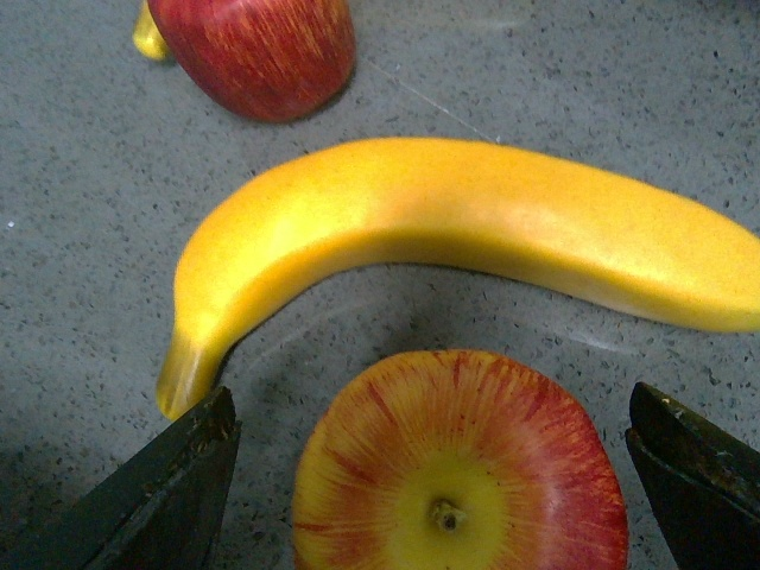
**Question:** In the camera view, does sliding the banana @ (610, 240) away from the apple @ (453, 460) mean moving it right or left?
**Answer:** right

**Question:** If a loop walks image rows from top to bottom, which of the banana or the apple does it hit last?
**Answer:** the apple

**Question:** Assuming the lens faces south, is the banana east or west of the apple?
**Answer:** west

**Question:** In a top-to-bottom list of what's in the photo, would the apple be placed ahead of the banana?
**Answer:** no

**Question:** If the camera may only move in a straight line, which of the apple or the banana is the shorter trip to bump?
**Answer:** the apple

